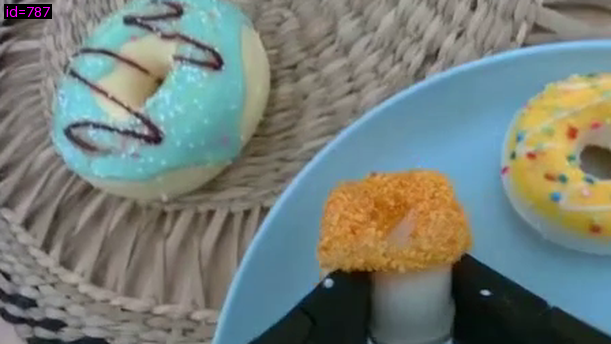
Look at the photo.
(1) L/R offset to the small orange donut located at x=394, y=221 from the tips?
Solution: 5 mm to the left.
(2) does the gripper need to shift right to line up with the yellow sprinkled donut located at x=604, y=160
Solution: Yes.
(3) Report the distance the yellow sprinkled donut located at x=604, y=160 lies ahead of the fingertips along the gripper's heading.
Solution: Approx. 10 mm.
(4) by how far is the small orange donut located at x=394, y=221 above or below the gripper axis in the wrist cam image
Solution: 15 mm up.
